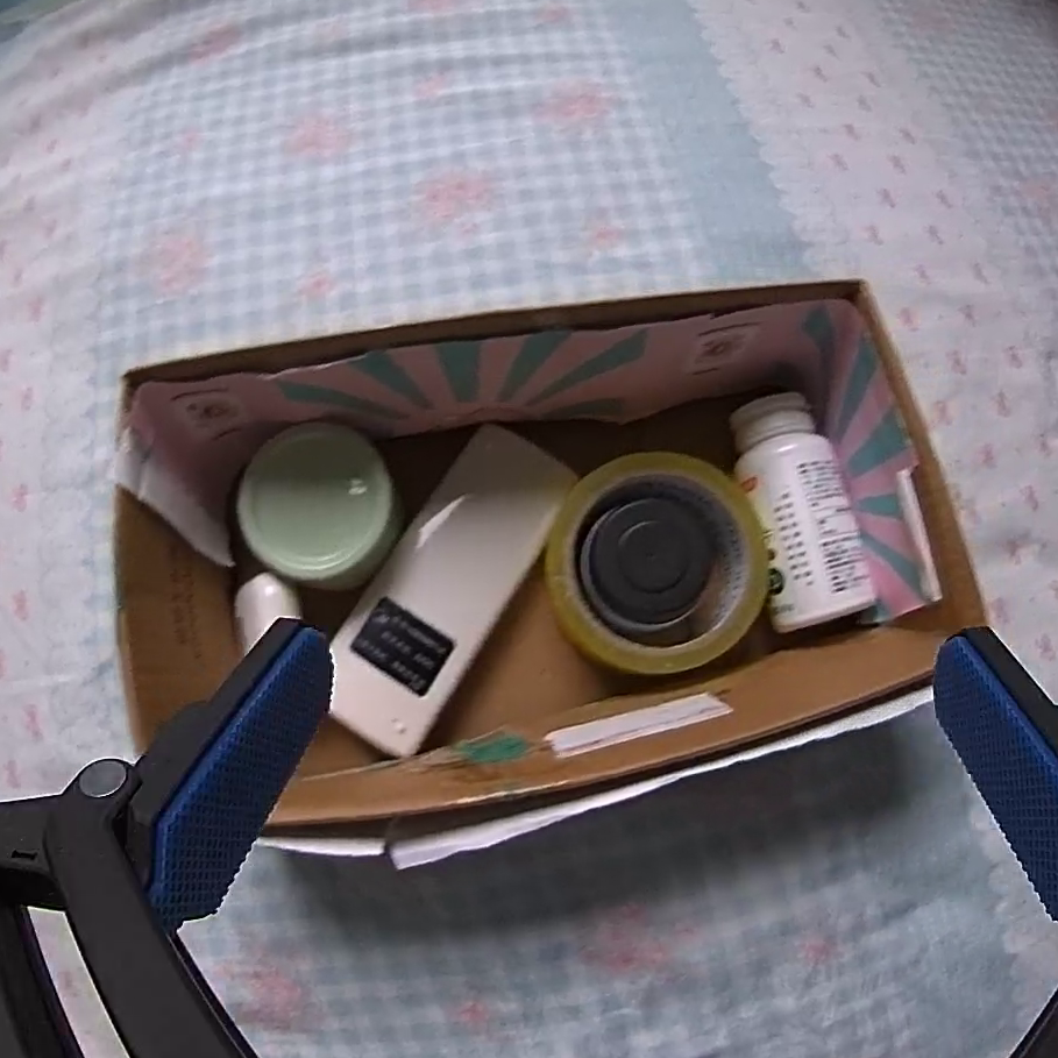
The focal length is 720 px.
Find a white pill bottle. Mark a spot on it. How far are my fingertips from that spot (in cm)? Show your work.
Where the fingertips would meet: pixel (626, 628), depth ~ 13.1 cm
White pill bottle: pixel (806, 529), depth ~ 31.8 cm
Ahead = object depth - fingertip depth = 31.8 - 13.1 = 18.7 cm
Right of the fingertips ~ 8.1 cm
Down from the fingertips ~ 0.5 cm
Straight-line distance = sqrt(ahead**2 + right**2 + down**2) = sqrt(18.7**2 + 8.1**2 + 0.5**2) = 20.4 cm
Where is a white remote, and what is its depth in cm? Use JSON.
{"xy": [451, 604], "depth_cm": 31.1}
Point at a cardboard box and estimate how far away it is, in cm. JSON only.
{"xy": [171, 575], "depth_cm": 25.0}
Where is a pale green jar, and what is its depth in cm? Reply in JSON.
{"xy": [317, 505], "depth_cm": 29.2}
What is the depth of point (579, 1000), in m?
0.263
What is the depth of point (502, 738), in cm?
28.3
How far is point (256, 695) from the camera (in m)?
0.087
